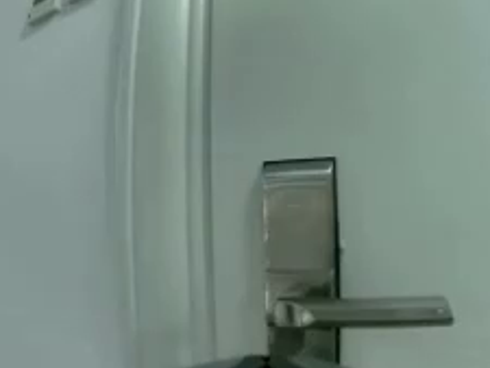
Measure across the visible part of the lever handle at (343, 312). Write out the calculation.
True size: about 13.3 cm
Edge pixels: (268, 314), (451, 311)
Apparent size = sqrt((451 - 268)^2 + (314 - 311)^2) = 183 px
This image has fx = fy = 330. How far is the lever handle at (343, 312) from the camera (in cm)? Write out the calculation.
Distance from the camera = focal length * true size / apparent size = 330 * 13.3 / 183 = 24.0 cm
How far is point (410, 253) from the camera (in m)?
0.271
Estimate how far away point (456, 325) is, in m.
0.255
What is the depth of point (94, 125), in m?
0.391
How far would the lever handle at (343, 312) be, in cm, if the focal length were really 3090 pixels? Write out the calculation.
Distance from the camera = focal length * true size / apparent size = 3090 * 13.3 / 183 = 224.6 cm
